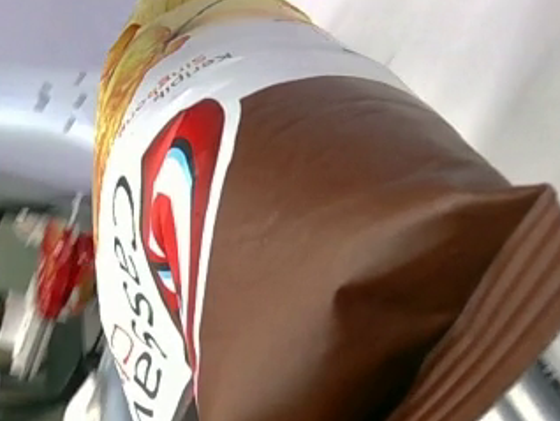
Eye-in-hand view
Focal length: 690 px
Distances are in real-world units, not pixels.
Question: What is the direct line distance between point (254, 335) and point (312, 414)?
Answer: Roughly 1.4cm.

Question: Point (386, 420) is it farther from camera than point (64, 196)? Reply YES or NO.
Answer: NO.

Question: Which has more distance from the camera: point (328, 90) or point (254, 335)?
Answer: Point (328, 90).

